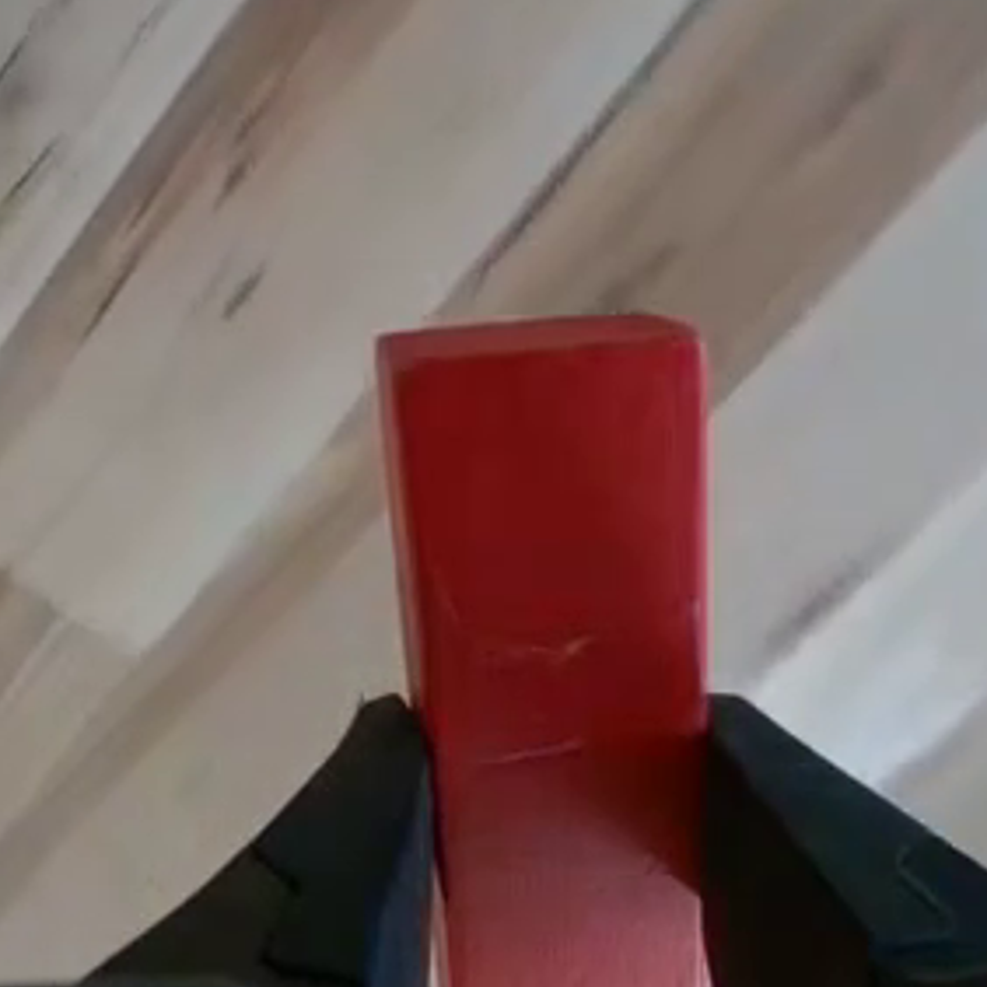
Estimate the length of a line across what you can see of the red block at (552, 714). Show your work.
Actual size ~ 2.4 cm
Endpoints: (429, 726), (704, 701)
Apparent size = sqrt((704 - 429)**2 + (726 - 701)**2) = 276 px
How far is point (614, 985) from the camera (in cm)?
10.4
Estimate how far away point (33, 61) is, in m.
0.140
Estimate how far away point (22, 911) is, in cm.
20.1
